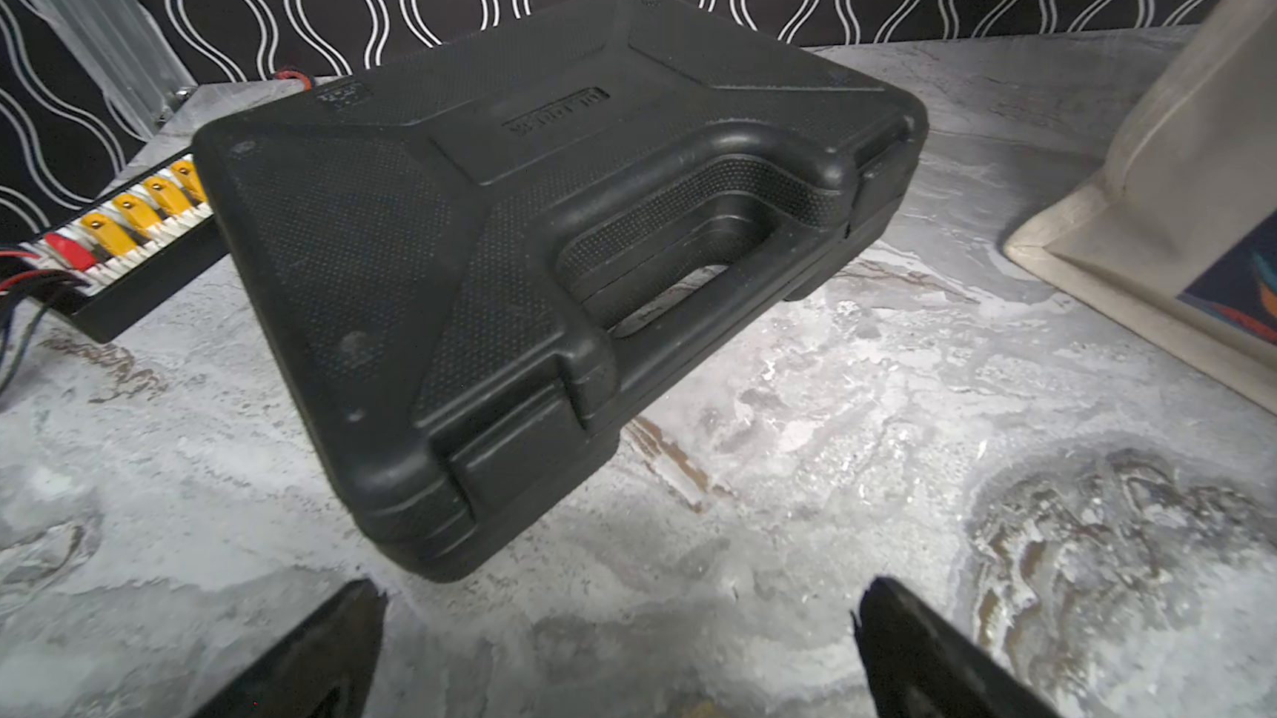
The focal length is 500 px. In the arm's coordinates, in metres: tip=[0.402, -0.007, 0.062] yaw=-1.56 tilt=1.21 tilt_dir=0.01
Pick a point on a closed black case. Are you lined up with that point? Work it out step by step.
Closed black case: at (539, 254)
Where the gripper would land if lowered straight down: (630, 674)
Offset right in the image ~ -0.024 m
Offset up in the image ~ 0.084 m
Image right, in the arm's axes = (cos(yaw), sin(yaw)) = (cos(-1.56), sin(-1.56)) = (0.011, -1.000)
Image up, in the arm's axes = (-sin(yaw), cos(yaw)) = (1.000, 0.011)
Move = offset right * image right + offset up * image up = -0.024 * (0.011, -1.000) + 0.084 * (1.000, 0.011) = (0.084, 0.025) m
New position = tip + move = (0.402, -0.007) + (0.084, 0.025) = (0.486, 0.018) m
Distance to move = sqrt(0.084**2 + 0.025**2) = 0.088 m
Lined up (within 0.02 m)? 0.088 >= 0.02, so no
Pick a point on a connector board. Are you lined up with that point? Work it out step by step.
Connector board: at (133, 215)
Where the gripper would land if lowered straight down: (630, 674)
Offset right in the image ~ -0.223 m
Offset up in the image ~ 0.164 m
Image right, in the arm's axes = (cos(yaw), sin(yaw)) = (cos(-1.56), sin(-1.56)) = (0.011, -1.000)
Image up, in the arm's axes = (-sin(yaw), cos(yaw)) = (1.000, 0.011)
Move = offset right * image right + offset up * image up = -0.223 * (0.011, -1.000) + 0.164 * (1.000, 0.011) = (0.162, 0.225) m
New position = tip + move = (0.402, -0.007) + (0.162, 0.225) = (0.564, 0.218) m
Distance to move = sqrt(0.162**2 + 0.225**2) = 0.277 m
Lined up (within 0.02 m)? 0.277 >= 0.02, so no
